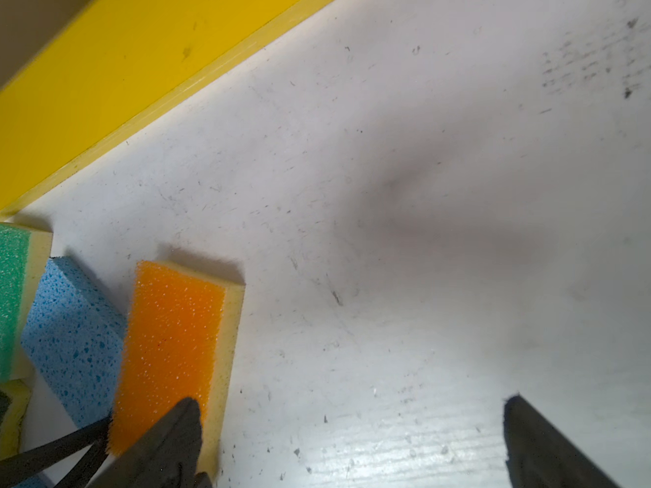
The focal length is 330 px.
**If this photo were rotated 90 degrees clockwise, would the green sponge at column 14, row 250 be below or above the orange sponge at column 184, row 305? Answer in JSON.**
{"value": "above"}

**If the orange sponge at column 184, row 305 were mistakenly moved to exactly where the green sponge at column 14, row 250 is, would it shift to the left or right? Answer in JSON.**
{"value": "left"}

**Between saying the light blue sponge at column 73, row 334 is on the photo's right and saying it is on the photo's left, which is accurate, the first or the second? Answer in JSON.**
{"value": "the second"}

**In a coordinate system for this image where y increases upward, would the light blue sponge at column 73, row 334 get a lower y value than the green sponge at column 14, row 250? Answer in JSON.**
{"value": "yes"}

